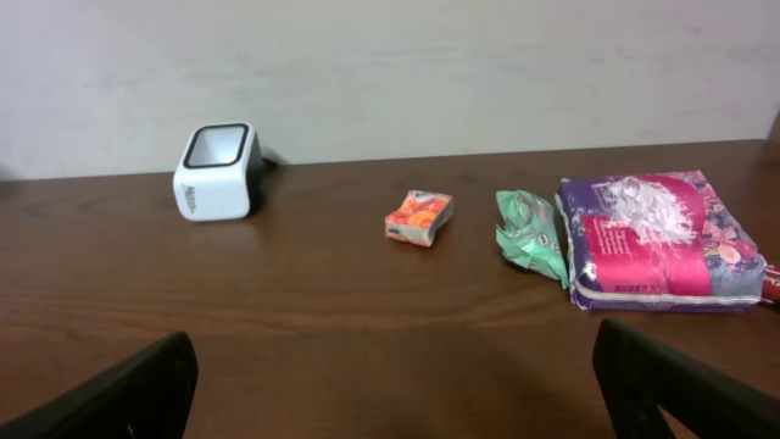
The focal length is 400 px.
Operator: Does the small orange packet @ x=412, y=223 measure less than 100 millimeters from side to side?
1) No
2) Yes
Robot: 2) Yes
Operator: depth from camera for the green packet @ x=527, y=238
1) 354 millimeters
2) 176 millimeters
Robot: 1) 354 millimeters
